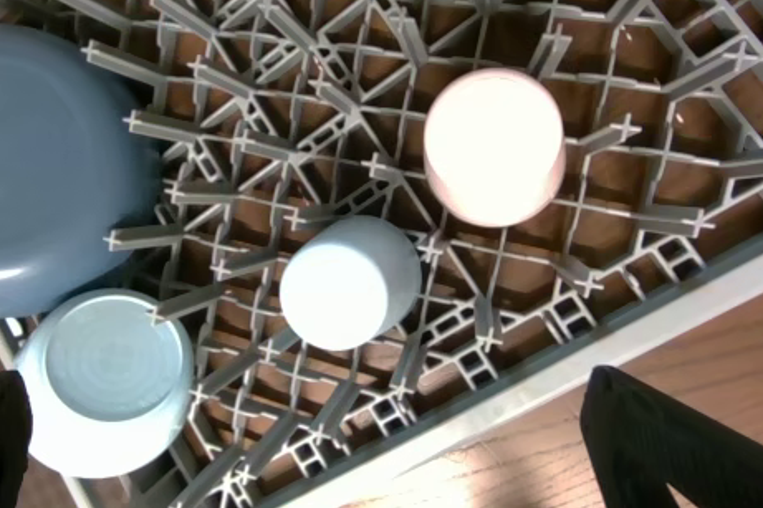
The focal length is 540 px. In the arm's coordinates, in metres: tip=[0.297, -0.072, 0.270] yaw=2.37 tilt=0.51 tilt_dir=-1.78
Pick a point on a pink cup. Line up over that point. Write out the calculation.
Pink cup: at (492, 123)
Where the gripper would land: (428, 270)
Error right in the image ≈ 0.036 m
Error up in the image ≈ 0.075 m
Image right, in the arm's axes = (cos(yaw), sin(yaw)) = (cos(2.37), sin(2.37)) = (-0.717, 0.697)
Image up, in the arm's axes = (-sin(yaw), cos(yaw)) = (-0.697, -0.717)
Move = error right × image right + error up × image up = 0.036 × (-0.717, 0.697) + 0.075 × (-0.697, -0.717) = (-0.078, -0.029) m
Goal = tip + move = (0.297, -0.072) + (-0.078, -0.029) = (0.219, -0.101) m
Distance to move = √((-0.078)² + (-0.029)²) = 0.083 m
Lined up before moving (within 0.02 m)? 0.083 ≥ 0.02, so no
